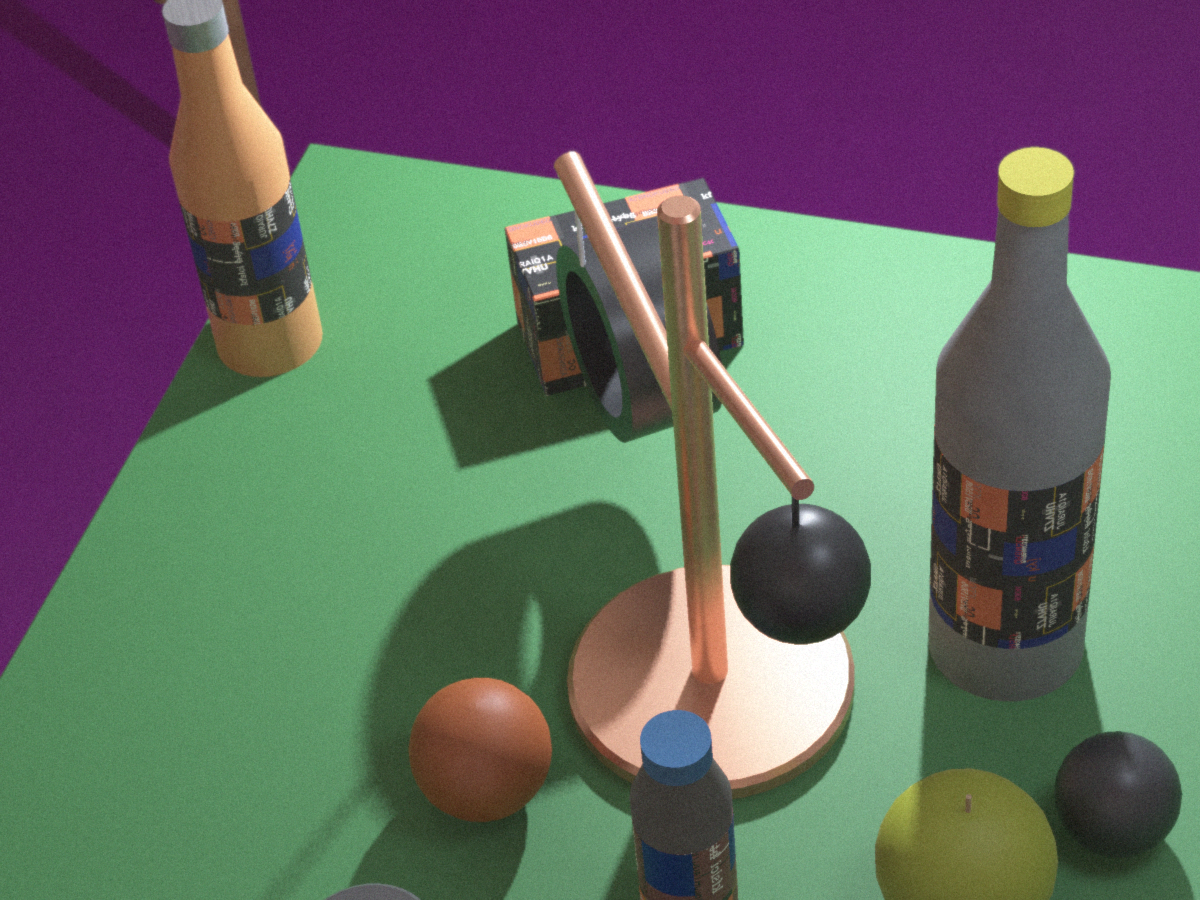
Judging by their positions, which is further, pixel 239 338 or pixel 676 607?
pixel 239 338

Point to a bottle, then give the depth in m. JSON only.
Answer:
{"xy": [682, 813], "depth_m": 1.077}

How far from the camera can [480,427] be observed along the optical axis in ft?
4.547

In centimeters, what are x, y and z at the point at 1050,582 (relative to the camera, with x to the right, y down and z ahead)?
(20.6, 6.1, 117.2)

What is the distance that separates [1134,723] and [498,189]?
20.54 inches

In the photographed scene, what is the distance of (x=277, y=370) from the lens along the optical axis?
142.4 cm

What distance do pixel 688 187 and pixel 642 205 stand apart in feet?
0.093

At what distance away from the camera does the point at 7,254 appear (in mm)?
2500

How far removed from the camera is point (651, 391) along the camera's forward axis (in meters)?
1.230

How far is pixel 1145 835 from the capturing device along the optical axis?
3.720 ft

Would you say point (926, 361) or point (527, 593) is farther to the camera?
point (926, 361)

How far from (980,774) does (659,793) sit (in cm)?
15.0

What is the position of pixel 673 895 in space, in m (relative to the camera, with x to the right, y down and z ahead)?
(0.032, 0.194, 1.116)

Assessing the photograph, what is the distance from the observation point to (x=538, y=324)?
4.458 ft

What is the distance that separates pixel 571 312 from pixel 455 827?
27.0 cm

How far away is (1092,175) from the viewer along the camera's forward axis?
8.076ft

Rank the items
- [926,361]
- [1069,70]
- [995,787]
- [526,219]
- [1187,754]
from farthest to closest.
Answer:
1. [1069,70]
2. [526,219]
3. [926,361]
4. [1187,754]
5. [995,787]

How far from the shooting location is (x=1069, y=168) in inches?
40.97
